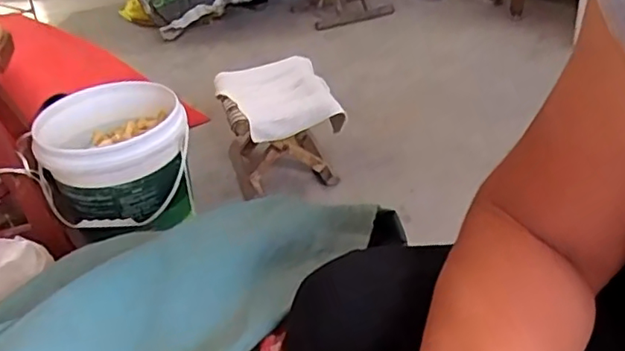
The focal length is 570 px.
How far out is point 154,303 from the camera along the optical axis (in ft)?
1.611

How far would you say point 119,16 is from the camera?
7.219 feet

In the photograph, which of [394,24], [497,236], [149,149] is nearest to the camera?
[497,236]

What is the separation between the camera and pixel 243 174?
1.263 metres

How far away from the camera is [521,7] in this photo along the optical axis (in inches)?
76.45

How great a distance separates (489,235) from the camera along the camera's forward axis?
13.35 inches

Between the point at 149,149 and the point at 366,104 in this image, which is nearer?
the point at 149,149

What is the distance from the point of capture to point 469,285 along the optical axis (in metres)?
0.321

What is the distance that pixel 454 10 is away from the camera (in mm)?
2088

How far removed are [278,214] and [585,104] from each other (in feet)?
1.100

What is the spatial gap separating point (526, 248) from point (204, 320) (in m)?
0.280

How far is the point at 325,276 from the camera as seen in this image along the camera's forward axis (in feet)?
1.346

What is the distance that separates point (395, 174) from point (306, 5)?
3.761 feet

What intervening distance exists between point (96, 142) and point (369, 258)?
34.21 inches

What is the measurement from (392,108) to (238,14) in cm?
81.4

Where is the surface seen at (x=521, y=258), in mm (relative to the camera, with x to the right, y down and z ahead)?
(118, 47, 327)

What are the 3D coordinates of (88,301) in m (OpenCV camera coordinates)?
(-0.194, 0.109, 0.484)

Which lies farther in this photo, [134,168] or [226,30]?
[226,30]

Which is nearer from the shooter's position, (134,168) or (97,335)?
(97,335)

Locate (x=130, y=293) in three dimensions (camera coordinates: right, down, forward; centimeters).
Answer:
(-16.0, 10.3, 49.4)

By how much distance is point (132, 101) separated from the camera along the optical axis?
113.3 centimetres

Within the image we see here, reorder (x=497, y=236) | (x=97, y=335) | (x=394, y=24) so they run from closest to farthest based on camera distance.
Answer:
(x=497, y=236), (x=97, y=335), (x=394, y=24)
